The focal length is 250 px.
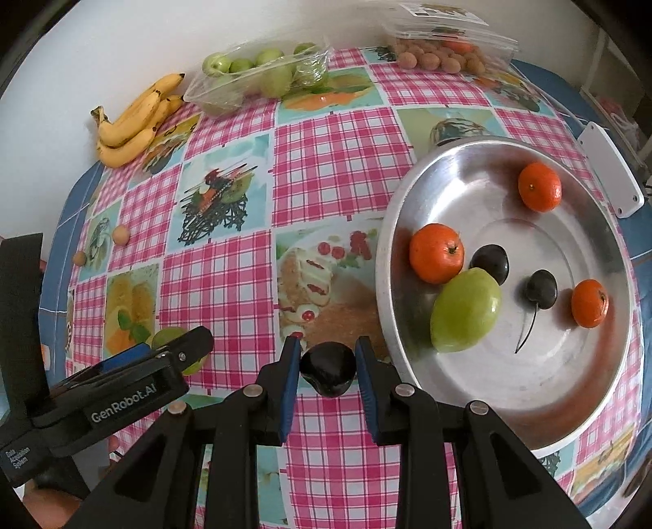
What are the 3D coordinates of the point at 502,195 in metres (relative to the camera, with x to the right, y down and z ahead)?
(0.147, -0.069, 0.160)

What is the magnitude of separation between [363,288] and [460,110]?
0.718ft

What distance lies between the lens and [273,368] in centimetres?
9.3

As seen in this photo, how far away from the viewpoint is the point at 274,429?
2.56 inches

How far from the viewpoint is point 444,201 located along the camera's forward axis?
0.539 feet

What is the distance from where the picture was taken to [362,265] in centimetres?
17.2

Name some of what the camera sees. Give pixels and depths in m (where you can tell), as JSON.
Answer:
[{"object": "white block", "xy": [611, 171]}, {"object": "round metal tray", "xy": [408, 195], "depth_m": 0.145}]

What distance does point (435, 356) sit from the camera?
0.141m

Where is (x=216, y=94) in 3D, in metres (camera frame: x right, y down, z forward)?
(-0.125, -0.214, 0.211)

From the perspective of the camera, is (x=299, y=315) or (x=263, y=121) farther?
(x=263, y=121)

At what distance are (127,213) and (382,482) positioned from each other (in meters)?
0.408

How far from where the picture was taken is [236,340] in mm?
177

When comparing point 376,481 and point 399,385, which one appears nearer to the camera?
point 399,385

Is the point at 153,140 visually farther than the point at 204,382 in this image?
Yes

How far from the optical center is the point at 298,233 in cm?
18.8

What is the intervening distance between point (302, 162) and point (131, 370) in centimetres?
20.3

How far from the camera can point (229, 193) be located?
217 mm

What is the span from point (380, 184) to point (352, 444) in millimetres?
193
